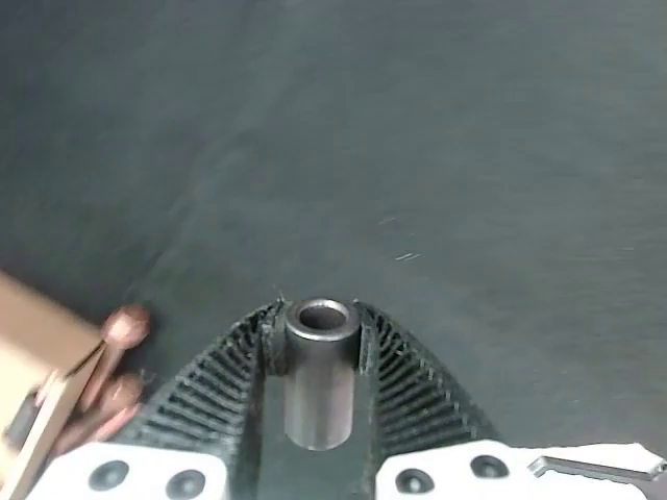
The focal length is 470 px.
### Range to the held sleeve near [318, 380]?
~12.0 cm

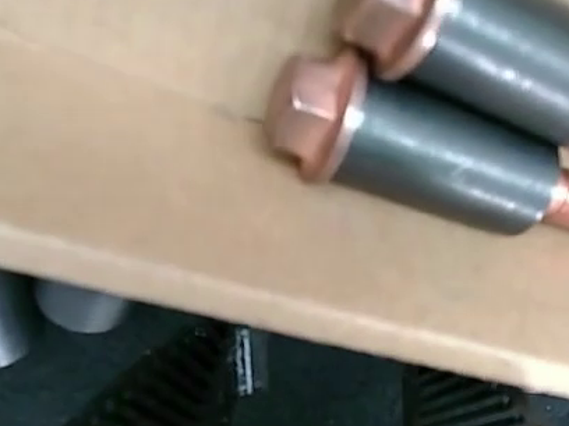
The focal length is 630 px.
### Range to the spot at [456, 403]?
~9.0 cm

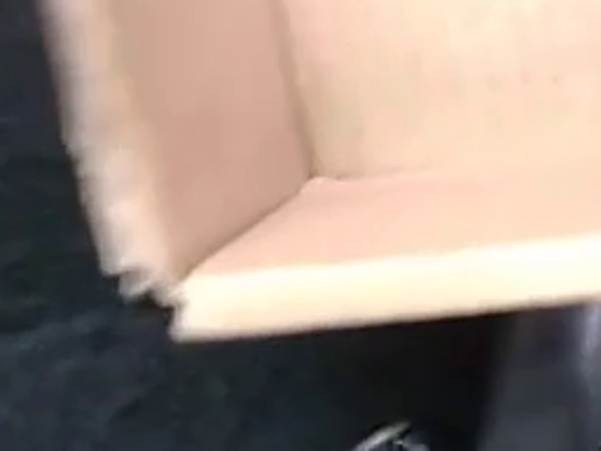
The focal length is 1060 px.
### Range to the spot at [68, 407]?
~17.4 cm

